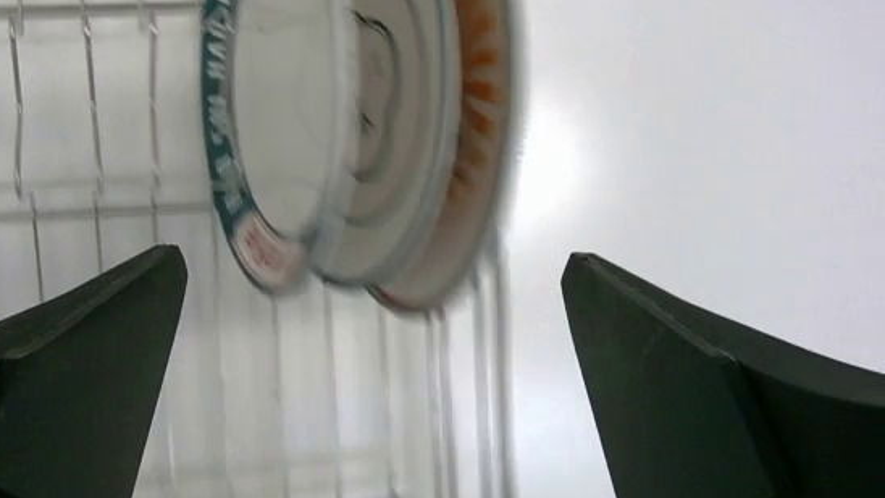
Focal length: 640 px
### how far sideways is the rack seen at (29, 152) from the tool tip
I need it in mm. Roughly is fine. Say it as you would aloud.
One hundred ninety-five millimetres to the left

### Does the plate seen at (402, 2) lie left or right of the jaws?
Right

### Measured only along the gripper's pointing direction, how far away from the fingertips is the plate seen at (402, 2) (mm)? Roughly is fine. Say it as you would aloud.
One hundred five millimetres

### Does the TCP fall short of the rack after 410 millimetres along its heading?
No

